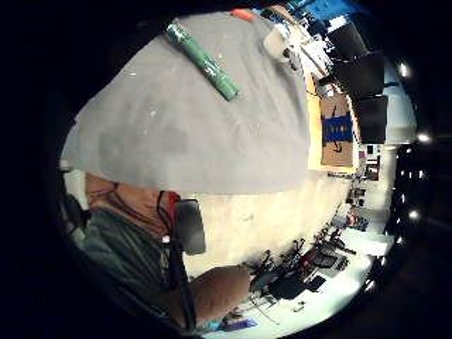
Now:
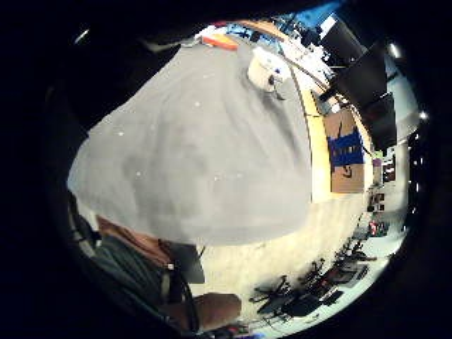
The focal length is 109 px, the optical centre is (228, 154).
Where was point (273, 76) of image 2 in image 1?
[288, 49]
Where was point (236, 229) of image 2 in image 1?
[253, 176]
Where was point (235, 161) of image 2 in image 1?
[253, 112]
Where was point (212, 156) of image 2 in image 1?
[234, 102]
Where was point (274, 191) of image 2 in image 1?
[282, 146]
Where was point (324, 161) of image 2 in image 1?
[316, 135]
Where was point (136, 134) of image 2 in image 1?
[155, 73]
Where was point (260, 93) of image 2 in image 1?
[273, 62]
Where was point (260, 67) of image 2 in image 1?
[280, 38]
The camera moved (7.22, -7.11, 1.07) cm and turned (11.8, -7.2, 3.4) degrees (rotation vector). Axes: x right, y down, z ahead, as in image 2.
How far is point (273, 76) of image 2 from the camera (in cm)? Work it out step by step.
Same point in image 1: (288, 49)
Lens distortion: too large to triangulate
Depth ≈ 24.7 cm
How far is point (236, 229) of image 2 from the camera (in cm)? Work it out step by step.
Same point in image 1: (253, 176)
Lens distortion: too large to triangulate
Depth ≈ 20.9 cm
